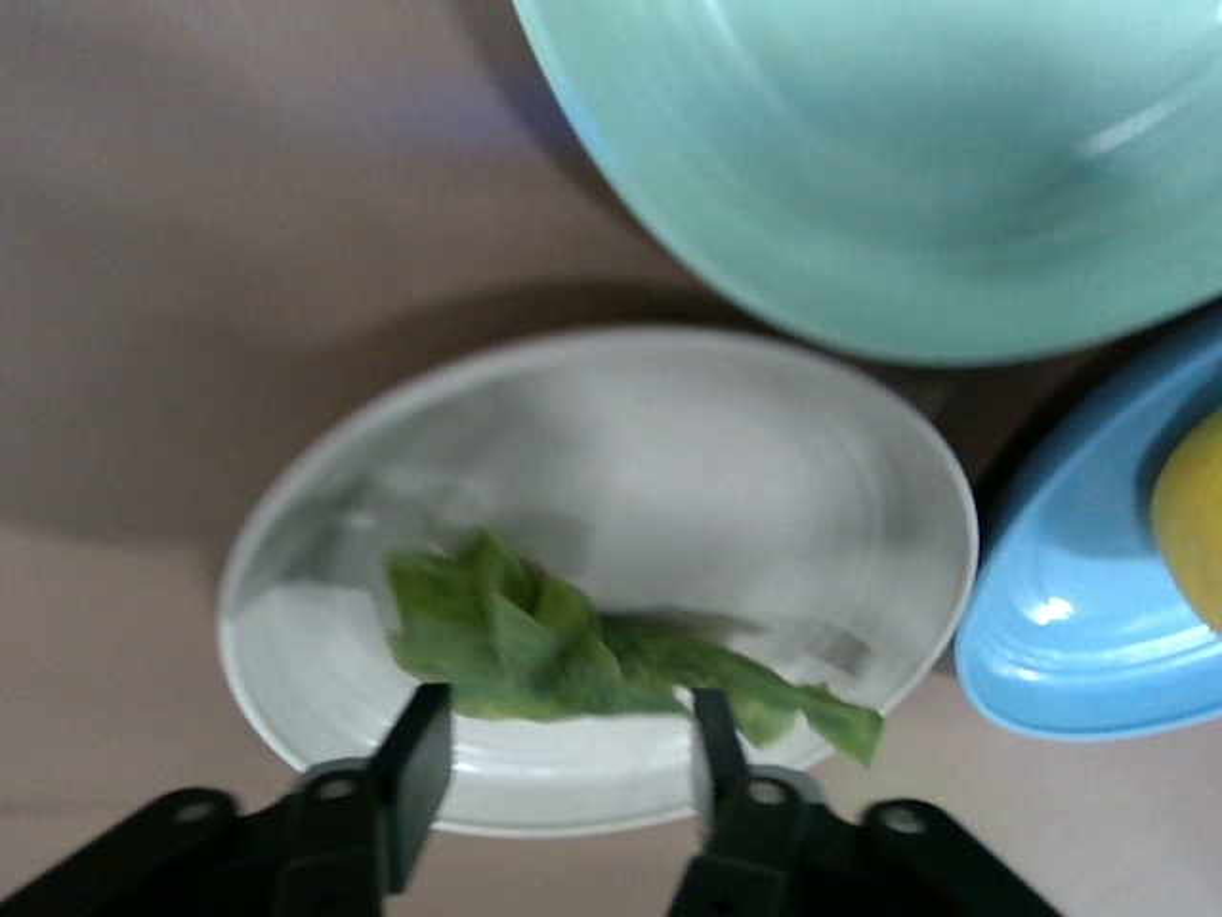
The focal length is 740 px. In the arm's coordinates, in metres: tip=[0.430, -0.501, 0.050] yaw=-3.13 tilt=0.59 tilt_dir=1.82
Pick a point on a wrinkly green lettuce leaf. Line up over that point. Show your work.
Wrinkly green lettuce leaf: pixel (493, 625)
Spot straight below the gripper: (562, 682)
Gap right in the image ≈ -0.015 m
Gap up in the image ≈ 0.020 m
Image right, in the arm's axes = (cos(yaw), sin(yaw)) = (cos(-3.13), sin(-3.13)) = (-1.000, -0.012)
Image up, in the arm's axes = (-sin(yaw), cos(yaw)) = (0.012, -1.000)
Move = gap right × image right + gap up × image up = -0.015 × (-1.000, -0.012) + 0.020 × (0.012, -1.000) = (0.015, -0.020) m
Target = tip + move = (0.430, -0.501) + (0.015, -0.020) = (0.445, -0.521) m
Distance to move = √(0.015² + (-0.020)²) = 0.025 m
Lined up already (within 0.02 m)? 0.025 ≥ 0.02, so no
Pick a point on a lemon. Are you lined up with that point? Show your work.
Lemon: pixel (1186, 505)
Spot straight below the gripper: (562, 682)
Gap right in the image ≈ 0.172 m
Gap up in the image ≈ 0.018 m
Image right, in the arm's axes = (cos(yaw), sin(yaw)) = (cos(-3.13), sin(-3.13)) = (-1.000, -0.012)
Image up, in the arm's axes = (-sin(yaw), cos(yaw)) = (0.012, -1.000)
Move = gap right × image right + gap up × image up = 0.172 × (-1.000, -0.012) + 0.018 × (0.012, -1.000) = (-0.172, -0.020) m
Target = tip + move = (0.430, -0.501) + (-0.172, -0.020) = (0.258, -0.521) m
Distance to move = √((-0.172)² + (-0.020)²) = 0.173 m
Lined up (within 0.02 m)? 0.173 ≥ 0.02, so no
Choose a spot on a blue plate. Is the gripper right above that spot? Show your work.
Blue plate: pixel (1079, 644)
Spot straight below the gripper: (562, 682)
Gap right in the image ≈ 0.187 m
Gap up in the image ≈ -0.066 m (as if seen from straight overhead; perspective puts the point's pixel above the landing spot)
Image right, in the arm's axes = (cos(yaw), sin(yaw)) = (cos(-3.13), sin(-3.13)) = (-1.000, -0.012)
Image up, in the arm's axes = (-sin(yaw), cos(yaw)) = (0.012, -1.000)
Move = gap right × image right + gap up × image up = 0.187 × (-1.000, -0.012) + (-0.066) × (0.012, -1.000) = (-0.188, 0.064) m
Target = tip + move = (0.430, -0.501) + (-0.188, 0.064) = (0.242, -0.437) m
Distance to move = √((-0.188)² + 0.064²) = 0.199 m
Lined up (within 0.02 m)? 0.199 ≥ 0.02, so no
